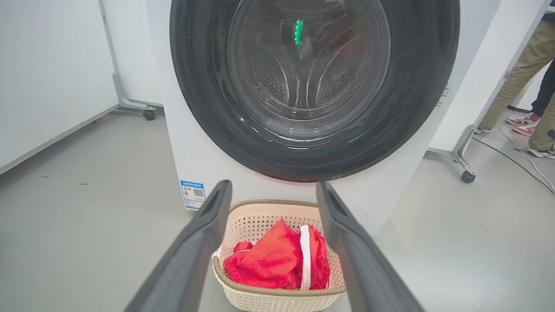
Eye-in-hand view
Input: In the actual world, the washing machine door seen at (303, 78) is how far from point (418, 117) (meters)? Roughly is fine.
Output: 0.22 m.
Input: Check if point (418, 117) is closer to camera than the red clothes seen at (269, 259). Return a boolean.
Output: True
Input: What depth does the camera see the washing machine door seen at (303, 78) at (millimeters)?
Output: 411 mm.
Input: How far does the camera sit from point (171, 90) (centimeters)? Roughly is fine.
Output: 41 cm.
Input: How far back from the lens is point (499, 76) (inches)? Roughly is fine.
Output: 29 in.
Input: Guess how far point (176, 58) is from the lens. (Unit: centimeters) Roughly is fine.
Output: 36 cm.
